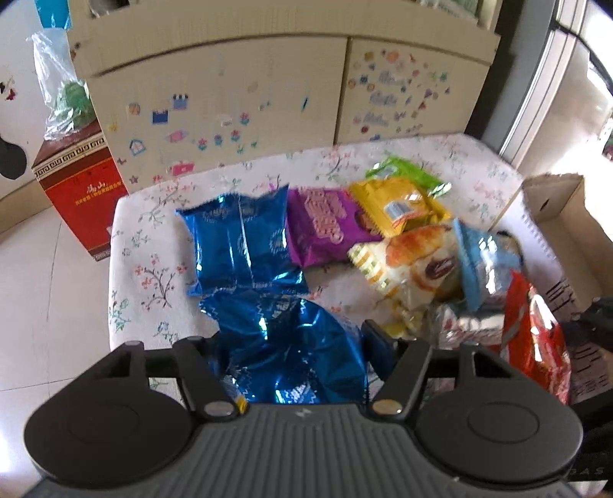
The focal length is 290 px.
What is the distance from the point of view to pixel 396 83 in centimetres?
30.0

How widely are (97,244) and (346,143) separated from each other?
55.2 cm

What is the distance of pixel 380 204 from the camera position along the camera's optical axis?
240 mm

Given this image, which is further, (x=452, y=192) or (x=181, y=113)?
(x=452, y=192)

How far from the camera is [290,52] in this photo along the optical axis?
0.231 meters

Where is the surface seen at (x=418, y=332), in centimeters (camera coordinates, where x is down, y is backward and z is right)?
(5.3, -18.6, 8.1)

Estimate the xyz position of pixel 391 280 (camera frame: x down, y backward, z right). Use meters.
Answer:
(0.017, -0.198, 0.063)

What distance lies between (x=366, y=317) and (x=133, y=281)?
0.201 metres

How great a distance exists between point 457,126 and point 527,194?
0.265m

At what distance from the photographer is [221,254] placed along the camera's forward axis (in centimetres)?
18.8

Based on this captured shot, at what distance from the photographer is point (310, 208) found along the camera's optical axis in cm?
23.5

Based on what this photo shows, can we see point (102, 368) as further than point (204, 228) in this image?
No

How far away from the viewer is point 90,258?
0.553 meters

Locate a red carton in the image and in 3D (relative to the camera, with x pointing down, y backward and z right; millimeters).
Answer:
[80, 191], at (-123, -401, -418)

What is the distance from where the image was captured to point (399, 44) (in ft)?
0.831

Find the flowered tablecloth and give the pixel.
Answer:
(153, 238)

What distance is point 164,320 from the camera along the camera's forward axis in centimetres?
20.0

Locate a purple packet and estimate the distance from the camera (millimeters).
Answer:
(326, 226), 225 millimeters

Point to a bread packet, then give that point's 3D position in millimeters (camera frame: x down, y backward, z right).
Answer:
[414, 264], at (5, -194, 79)

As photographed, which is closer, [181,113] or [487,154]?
[181,113]

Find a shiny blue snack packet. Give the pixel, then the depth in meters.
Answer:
(290,352), 0.106 meters

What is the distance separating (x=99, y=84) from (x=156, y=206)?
0.148 metres
